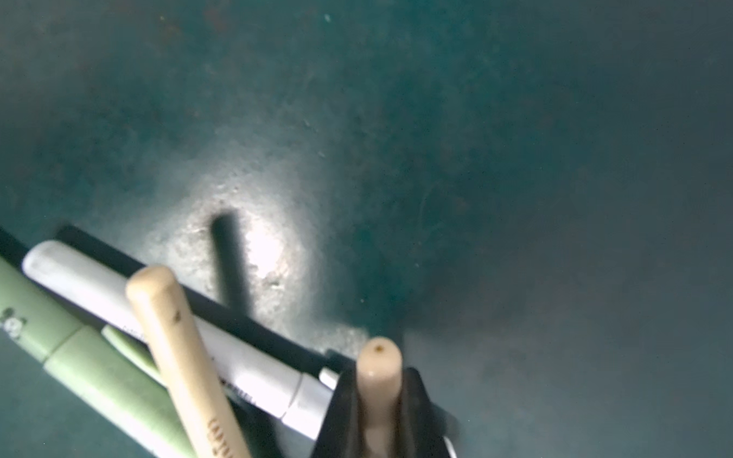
* **d(the spot at (393, 227), the spot at (191, 284)) (centimeters):** 6.2
* **the spot at (83, 418) distance from the spot at (410, 161) (centimeters):** 13.0
* **line length the spot at (578, 300) to the spot at (488, 374) (centimeters):** 3.6
* **depth to the spot at (206, 214) (centimeters):** 10.7
* **the spot at (578, 300) camera range (centimeters):** 11.4
* **estimated depth of the spot at (393, 227) (centimeters):** 10.7
